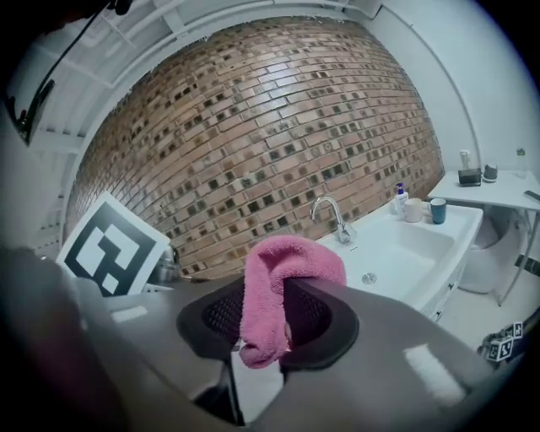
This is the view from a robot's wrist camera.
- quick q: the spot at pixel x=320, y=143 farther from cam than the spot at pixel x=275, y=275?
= Yes.
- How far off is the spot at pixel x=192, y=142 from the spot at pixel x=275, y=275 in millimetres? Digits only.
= 713
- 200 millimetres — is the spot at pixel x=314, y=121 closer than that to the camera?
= No.
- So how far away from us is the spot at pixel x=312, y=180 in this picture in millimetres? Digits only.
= 578
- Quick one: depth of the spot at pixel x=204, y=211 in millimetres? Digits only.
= 597
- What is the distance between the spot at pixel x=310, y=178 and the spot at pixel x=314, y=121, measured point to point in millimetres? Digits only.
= 291
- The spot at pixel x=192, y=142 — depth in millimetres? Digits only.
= 534
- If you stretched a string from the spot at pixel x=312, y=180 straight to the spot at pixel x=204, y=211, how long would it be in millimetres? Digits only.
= 549
